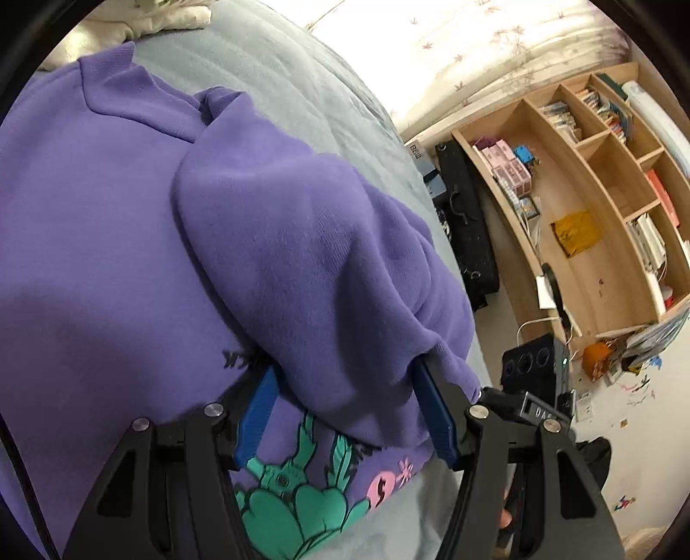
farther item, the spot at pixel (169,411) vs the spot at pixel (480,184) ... spot at pixel (480,184)
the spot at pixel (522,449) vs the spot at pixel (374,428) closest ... spot at pixel (522,449)
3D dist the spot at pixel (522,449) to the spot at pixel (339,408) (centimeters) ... 9.0
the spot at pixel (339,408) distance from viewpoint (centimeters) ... 12.6
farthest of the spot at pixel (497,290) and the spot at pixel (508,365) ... spot at pixel (497,290)
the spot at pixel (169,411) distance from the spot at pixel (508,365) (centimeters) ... 32.3
